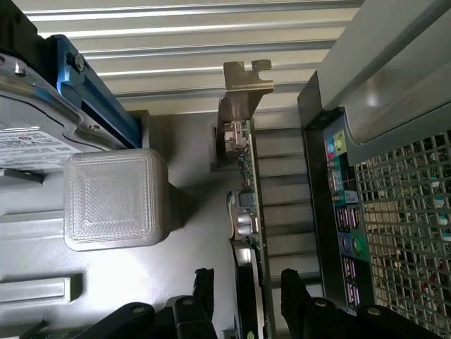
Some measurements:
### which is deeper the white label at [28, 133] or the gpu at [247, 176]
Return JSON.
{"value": "gpu"}

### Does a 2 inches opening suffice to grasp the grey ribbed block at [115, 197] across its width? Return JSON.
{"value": true}

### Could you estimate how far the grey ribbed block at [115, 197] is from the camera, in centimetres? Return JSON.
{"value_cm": 7.8}

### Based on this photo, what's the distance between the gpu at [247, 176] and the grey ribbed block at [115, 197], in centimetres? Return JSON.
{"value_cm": 9.2}

